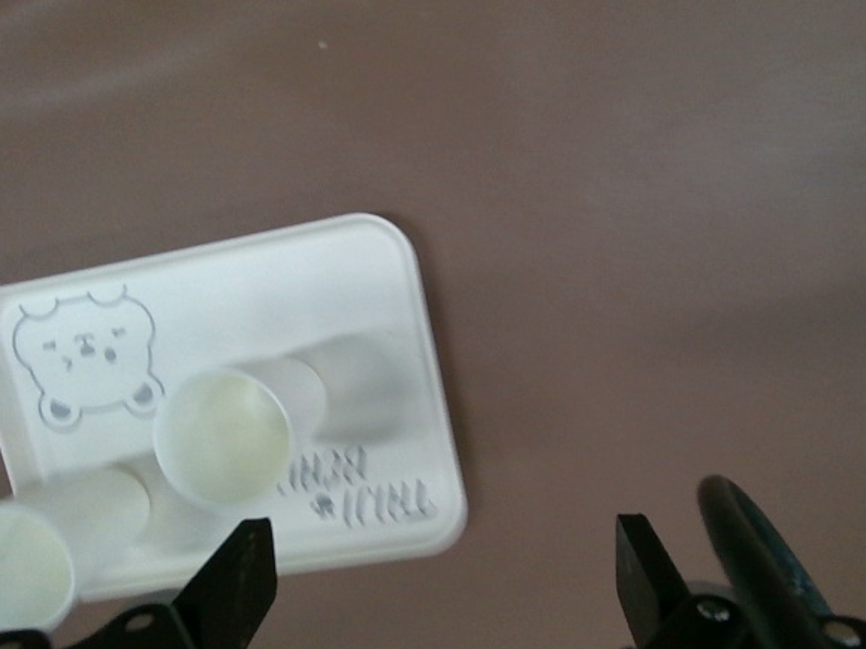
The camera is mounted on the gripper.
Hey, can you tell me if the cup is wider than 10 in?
no
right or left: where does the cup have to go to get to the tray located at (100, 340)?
left
